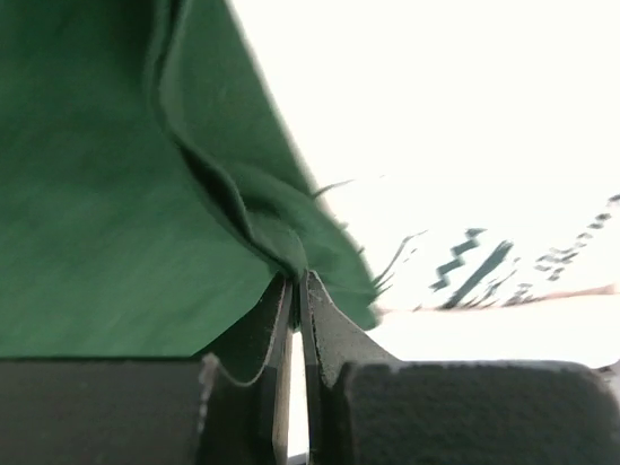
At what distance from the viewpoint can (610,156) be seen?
0.29 metres

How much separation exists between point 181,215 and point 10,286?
6.3 cm

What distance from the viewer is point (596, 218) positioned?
1.114 ft

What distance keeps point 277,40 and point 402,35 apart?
2.10 inches

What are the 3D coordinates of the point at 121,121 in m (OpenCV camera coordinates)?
(-0.060, -0.035, 0.138)

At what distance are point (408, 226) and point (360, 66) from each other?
9.9cm

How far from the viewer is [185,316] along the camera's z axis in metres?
0.20

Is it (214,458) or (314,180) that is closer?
(214,458)

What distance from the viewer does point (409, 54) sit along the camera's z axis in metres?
0.18

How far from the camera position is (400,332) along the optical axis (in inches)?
11.77

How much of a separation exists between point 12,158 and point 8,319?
66 mm

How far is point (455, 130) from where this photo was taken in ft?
0.70

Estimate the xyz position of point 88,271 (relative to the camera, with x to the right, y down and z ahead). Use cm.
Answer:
(-8.3, 1.5, 16.4)

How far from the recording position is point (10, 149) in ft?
0.41

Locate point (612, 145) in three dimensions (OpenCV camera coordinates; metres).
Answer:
(0.195, -0.056, 0.286)

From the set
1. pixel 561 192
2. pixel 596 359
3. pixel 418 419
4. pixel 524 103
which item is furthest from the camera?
pixel 596 359

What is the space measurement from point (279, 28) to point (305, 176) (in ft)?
0.20

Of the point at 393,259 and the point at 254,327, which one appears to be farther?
the point at 393,259

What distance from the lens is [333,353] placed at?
79mm

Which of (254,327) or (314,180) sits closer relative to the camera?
(254,327)

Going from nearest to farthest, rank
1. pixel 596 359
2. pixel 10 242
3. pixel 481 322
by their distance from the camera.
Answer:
1. pixel 10 242
2. pixel 481 322
3. pixel 596 359

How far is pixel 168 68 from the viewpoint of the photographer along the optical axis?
134 mm

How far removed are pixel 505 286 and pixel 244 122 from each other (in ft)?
0.82
